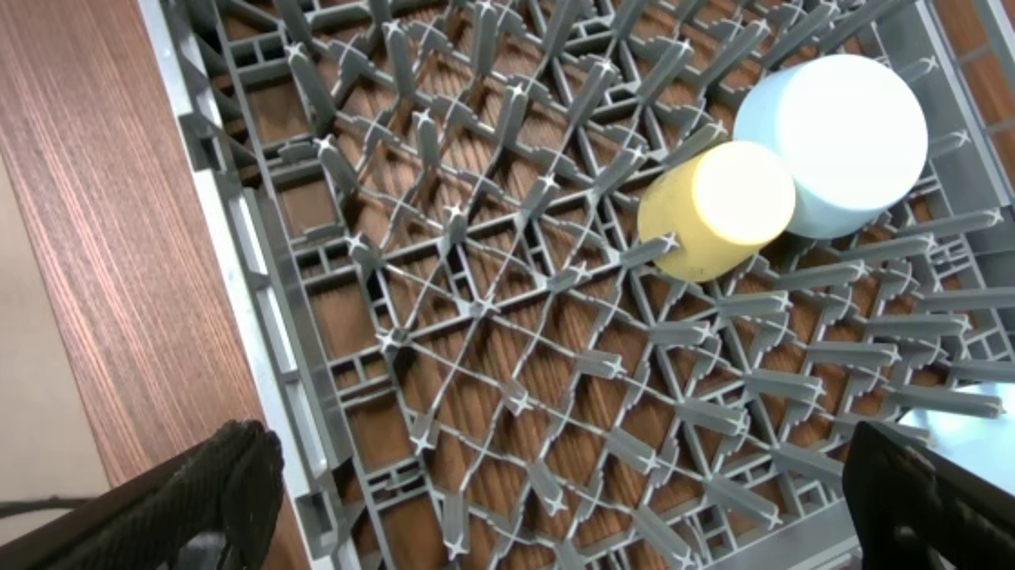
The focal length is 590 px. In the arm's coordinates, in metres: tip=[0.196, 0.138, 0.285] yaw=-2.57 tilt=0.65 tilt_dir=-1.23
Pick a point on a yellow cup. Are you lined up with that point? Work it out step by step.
Yellow cup: pixel (721, 198)
Where the gripper would land if lowered vertically: (484, 376)
Offset right in the image ≈ 0.115 m
Offset up in the image ≈ 0.096 m
Image right, in the arm's axes = (cos(yaw), sin(yaw)) = (cos(-2.57), sin(-2.57)) = (-0.841, -0.541)
Image up, in the arm's axes = (-sin(yaw), cos(yaw)) = (0.541, -0.841)
Move = offset right * image right + offset up * image up = 0.115 * (-0.841, -0.541) + 0.096 * (0.541, -0.841) = (-0.045, -0.143) m
New position = tip + move = (0.196, 0.138) + (-0.045, -0.143) = (0.151, -0.005) m
Length of the move = sqrt((-0.045)^2 + (-0.143)^2) = 0.150 m
Lined up (within 0.02 m)? 0.150 >= 0.02, so no
